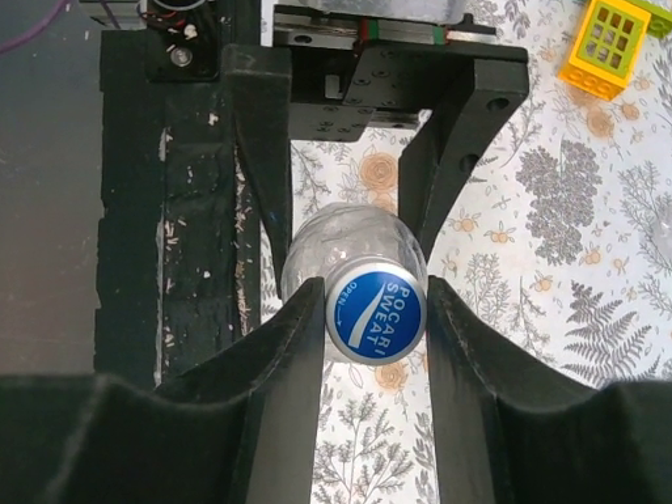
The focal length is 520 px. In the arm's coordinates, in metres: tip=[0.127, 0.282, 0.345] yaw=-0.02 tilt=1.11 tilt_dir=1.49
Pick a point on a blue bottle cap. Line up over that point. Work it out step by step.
Blue bottle cap: pixel (376, 312)
Spot straight below the gripper: (378, 287)
Offset right in the image: about -0.001 m
Offset up in the image: about -0.007 m
Image right, in the arm's axes = (cos(yaw), sin(yaw)) = (cos(-0.02), sin(-0.02)) = (1.000, -0.020)
Image up, in the arm's axes = (-sin(yaw), cos(yaw)) = (0.020, 1.000)
Move = offset right * image right + offset up * image up = -0.001 * (1.000, -0.020) + (-0.007) * (0.020, 1.000) = (-0.001, -0.007) m
Target = tip + move = (0.127, 0.282) + (-0.001, -0.007) = (0.126, 0.275) m
Distance to move = sqrt((-0.001)^2 + (-0.007)^2) = 0.007 m
Lined up to begin with (within 0.02 m)? 0.007 < 0.02, so yes
